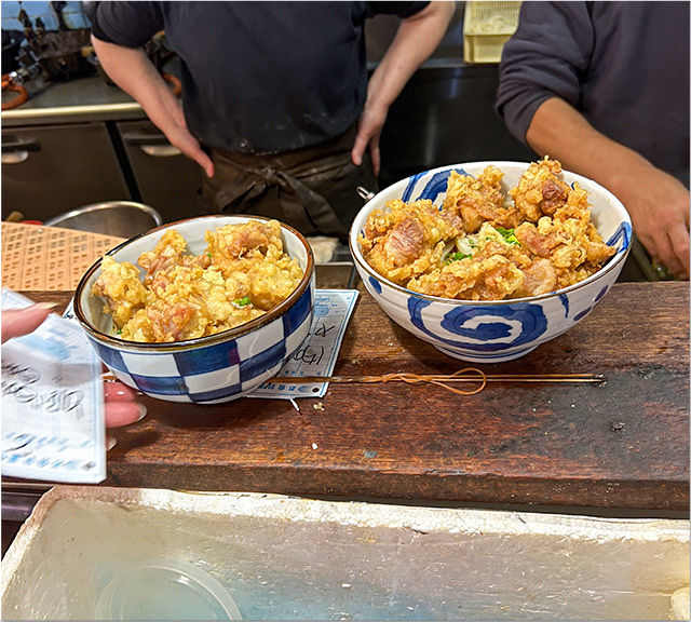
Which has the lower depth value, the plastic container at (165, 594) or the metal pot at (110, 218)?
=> The nearer to the camera, of the plastic container at (165, 594) and the metal pot at (110, 218), is the plastic container.
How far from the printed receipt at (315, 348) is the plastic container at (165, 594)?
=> The distance separating the plastic container at (165, 594) and the printed receipt at (315, 348) is roughly 15.5 cm.
